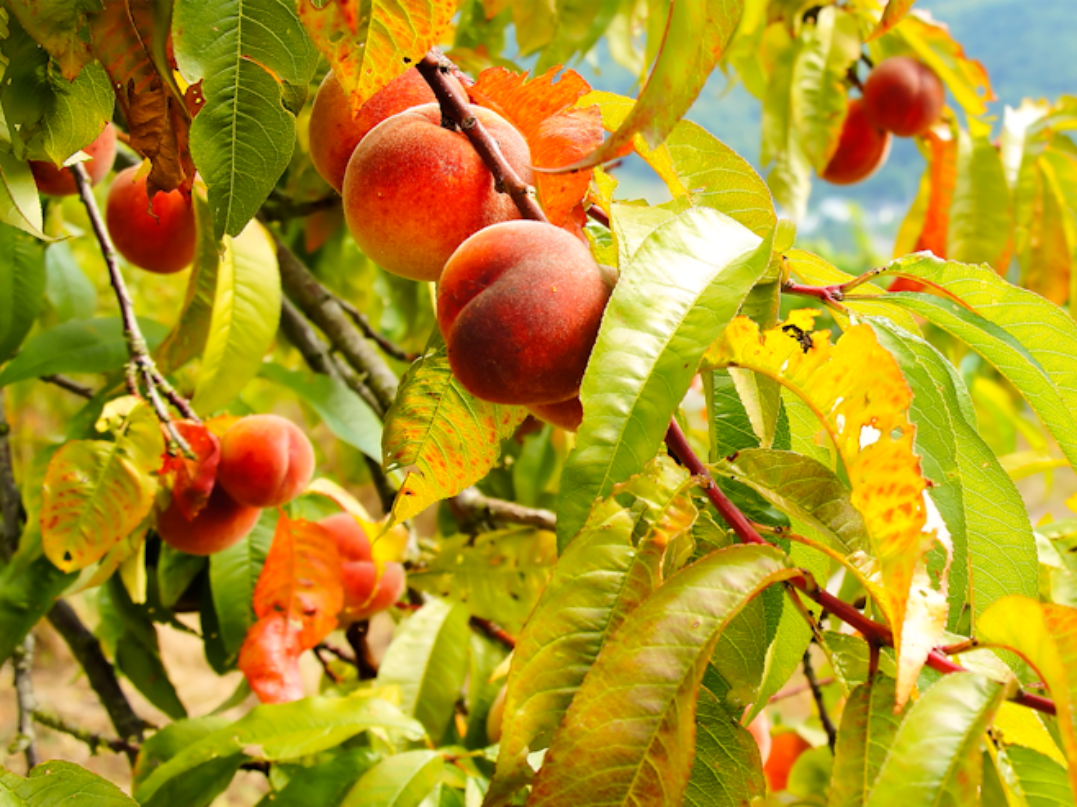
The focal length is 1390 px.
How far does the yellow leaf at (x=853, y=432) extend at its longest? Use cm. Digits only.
10.6
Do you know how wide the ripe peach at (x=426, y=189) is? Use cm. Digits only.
6.3
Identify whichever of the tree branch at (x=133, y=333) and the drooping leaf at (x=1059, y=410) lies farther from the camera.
tree branch
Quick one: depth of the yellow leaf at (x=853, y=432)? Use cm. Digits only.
40.5
